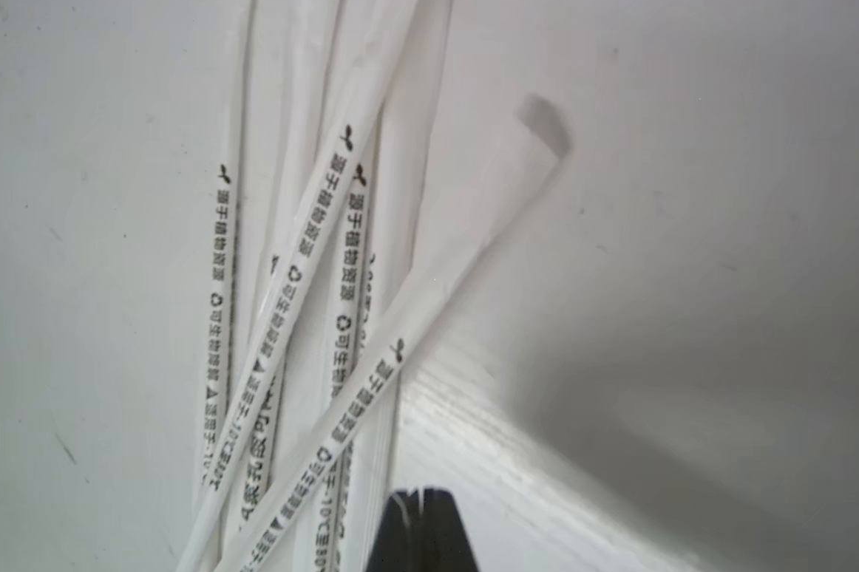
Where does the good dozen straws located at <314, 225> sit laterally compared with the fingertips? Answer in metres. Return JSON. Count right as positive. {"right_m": -0.027}
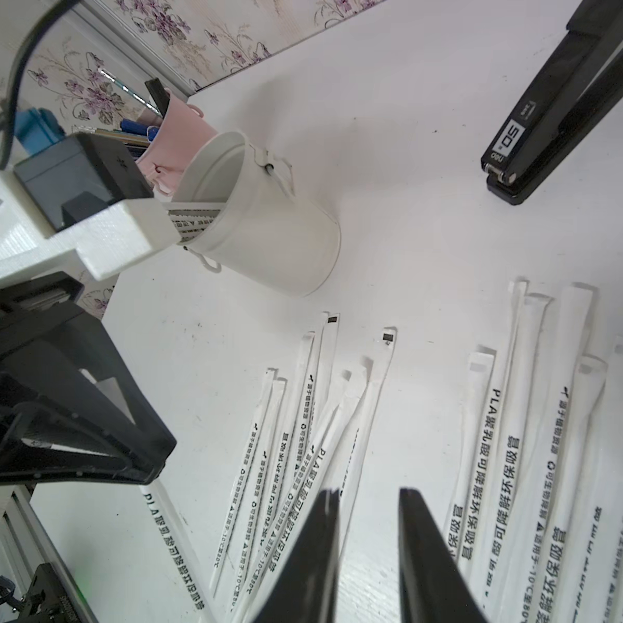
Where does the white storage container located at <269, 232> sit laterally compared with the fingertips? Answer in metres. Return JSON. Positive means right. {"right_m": -0.073}
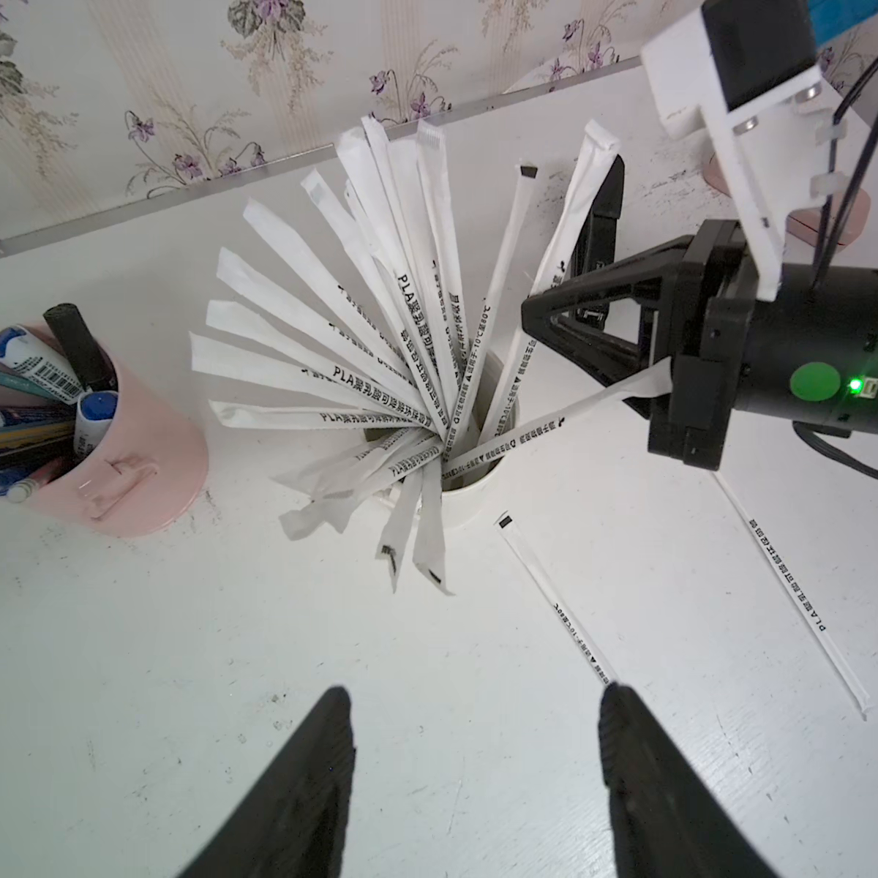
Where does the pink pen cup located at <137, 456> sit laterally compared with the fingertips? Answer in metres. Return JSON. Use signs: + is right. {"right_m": -0.202}
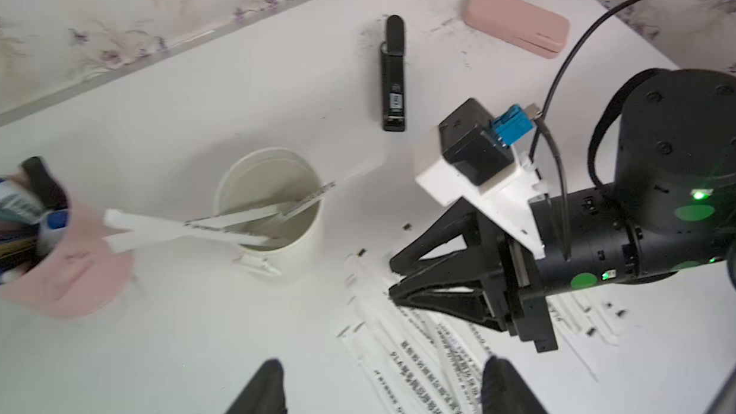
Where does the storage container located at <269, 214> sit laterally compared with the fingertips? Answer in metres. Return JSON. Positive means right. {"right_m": -0.120}
